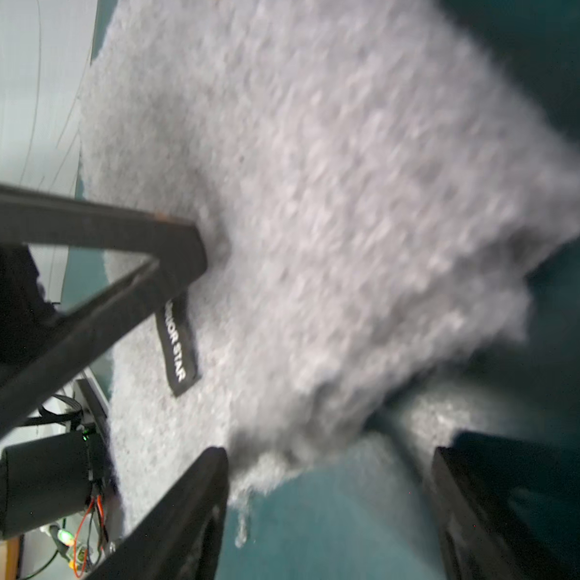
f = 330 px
### How far the fingers are from the black woven label at column 178, row 346, in cm? A rough figure will do.
7

